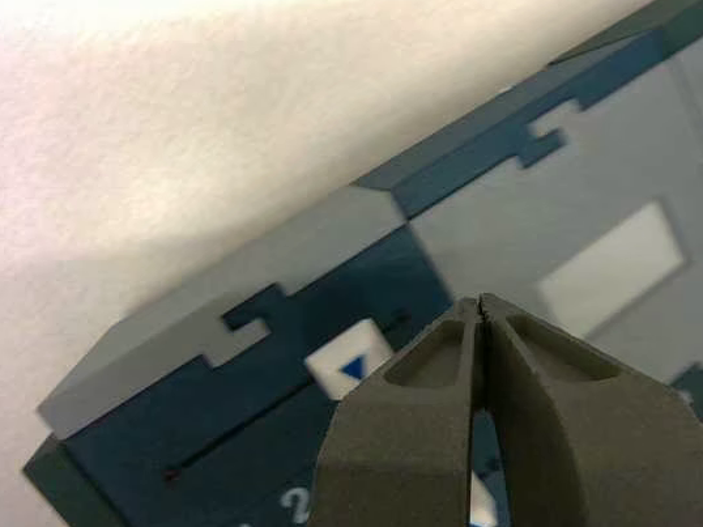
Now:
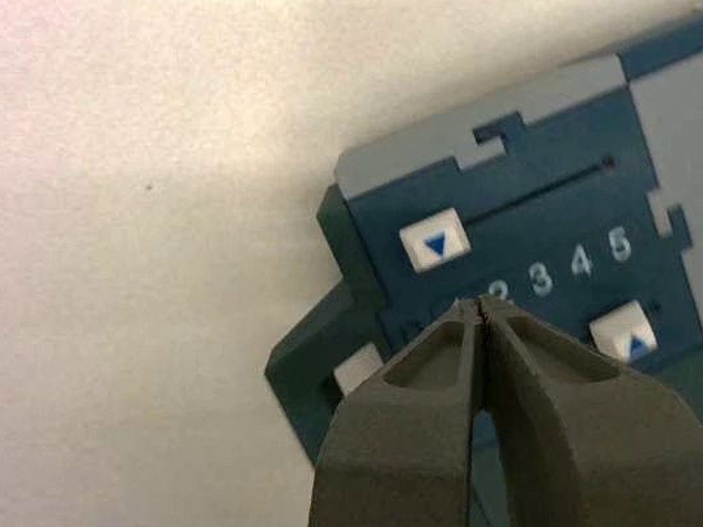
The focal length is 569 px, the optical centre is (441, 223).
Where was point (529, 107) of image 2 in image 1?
[289, 278]
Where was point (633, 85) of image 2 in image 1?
[414, 223]
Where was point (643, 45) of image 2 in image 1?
[420, 173]
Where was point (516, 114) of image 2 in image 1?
[274, 288]
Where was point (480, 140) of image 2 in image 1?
[235, 327]
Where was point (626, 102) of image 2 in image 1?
[409, 244]
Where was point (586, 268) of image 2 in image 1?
hidden
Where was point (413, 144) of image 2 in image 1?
[145, 350]
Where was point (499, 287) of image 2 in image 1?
[297, 493]
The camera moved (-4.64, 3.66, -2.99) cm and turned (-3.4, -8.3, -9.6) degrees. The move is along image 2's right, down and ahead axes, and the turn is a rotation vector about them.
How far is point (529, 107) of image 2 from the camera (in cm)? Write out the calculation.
Same point in image 1: (289, 278)
Lens distortion: small
Corrected for the turn = (289, 278) rotated by (3.4, 8.3, 9.6) degrees = (371, 225)
Disparity in x = 371 - 529 = -158 px
Pixels from centre = 371 - 441 = -70 px
Depth = (focal length * move right - pixels from centre * move ahead) / disparity = (569 * (-4.64) - (-70) * (-2.99)) / (-158) = (-2640.16 - 209.3) / (-158) = -2849.46 / (-158) = 18.0 cm
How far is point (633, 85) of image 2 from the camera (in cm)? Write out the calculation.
Same point in image 1: (414, 223)
Lens distortion: small
Corrected for the turn = (414, 223) rotated by (3.4, 8.3, 9.6) degrees = (500, 192)
Disparity in x = 500 - 633 = -133 px
Pixels from centre = 500 - 441 = 59 px
Depth = (focal length * move right - pixels from centre * move ahead) / disparity = (569 * (-4.64) - 59 * (-2.99)) / (-133) = (-2640.16 - (-176.41)) / (-133) = -2463.75 / (-133) = 18.5 cm
